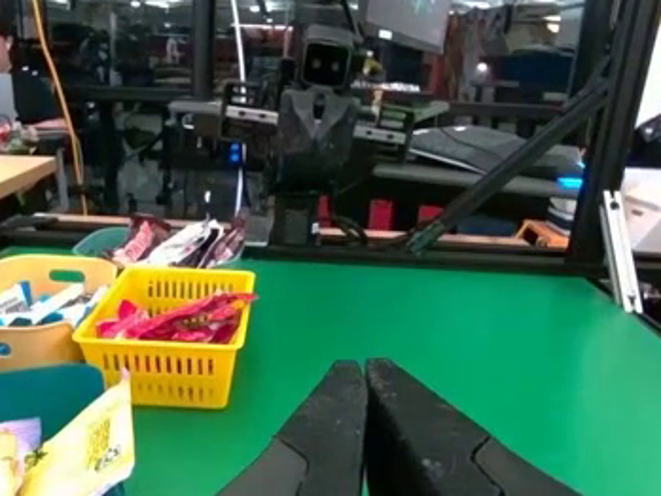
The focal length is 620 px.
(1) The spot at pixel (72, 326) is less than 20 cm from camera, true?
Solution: No.
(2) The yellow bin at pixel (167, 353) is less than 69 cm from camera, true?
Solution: Yes.
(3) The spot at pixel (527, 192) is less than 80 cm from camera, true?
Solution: No.
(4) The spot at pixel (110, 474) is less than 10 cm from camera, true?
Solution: No.
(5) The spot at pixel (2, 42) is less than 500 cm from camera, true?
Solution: Yes.
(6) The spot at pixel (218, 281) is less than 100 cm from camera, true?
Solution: Yes.
